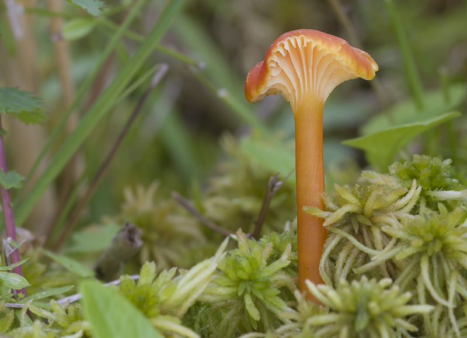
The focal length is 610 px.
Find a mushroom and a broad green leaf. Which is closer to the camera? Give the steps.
Mushroom: at (307, 97), depth ≈ 9.0 cm
Broad green leaf: at (394, 139), depth ≈ 12.1 cm
Compare the depths: 9.0 < 12.1
Closer: mushroom
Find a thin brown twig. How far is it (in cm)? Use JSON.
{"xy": [108, 160], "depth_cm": 12.3}
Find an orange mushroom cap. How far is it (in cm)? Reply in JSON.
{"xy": [306, 66], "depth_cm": 8.8}
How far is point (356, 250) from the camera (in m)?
0.090
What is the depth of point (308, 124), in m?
0.090
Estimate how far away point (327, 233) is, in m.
0.094
